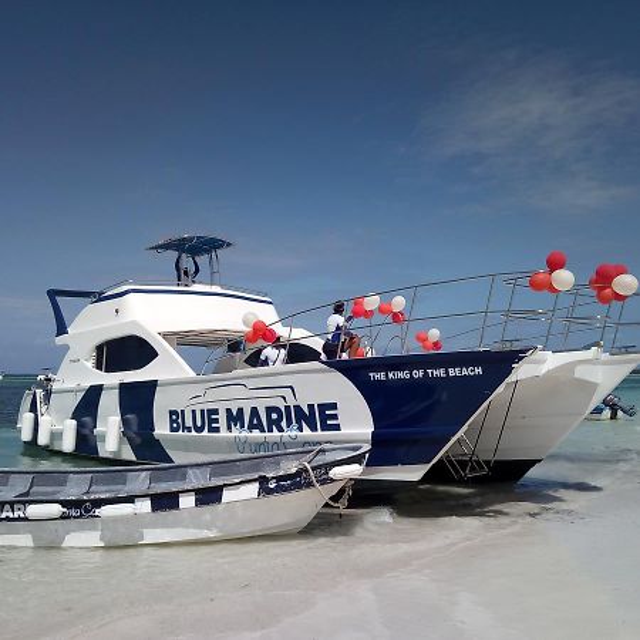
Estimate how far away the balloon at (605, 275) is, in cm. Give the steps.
Endpoints: (605, 263), (605, 285)
Actual size ≈ 26.2 cm
Size in the image = 285 − 263 = 22 px
Focal length ≈ 690 px
Distance = focal length × actual size / size in the image = 690 × 26.2 / 22 = 821.7 cm
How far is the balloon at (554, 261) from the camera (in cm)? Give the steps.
Endpoints: (553, 250), (553, 271)
Actual size ≈ 25.4 cm
Size in the image = 271 − 250 = 21 px
Distance = focal length × actual size / size in the image = 690 × 25.4 / 21 = 834.6 cm
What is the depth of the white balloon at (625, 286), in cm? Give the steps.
Endpoints: (610, 285), (639, 285)
Actual size ≈ 34.4 cm
Size in the image = 639 − 610 = 29 px
Distance = focal length × actual size / size in the image = 690 × 34.4 / 29 = 818.5 cm
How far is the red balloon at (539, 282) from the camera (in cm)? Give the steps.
Endpoints: (528, 281), (550, 281)
Actual size ≈ 26.8 cm
Size in the image = 550 − 528 = 22 px
Distance = focal length × actual size / size in the image = 690 × 26.8 / 22 = 840.5 cm
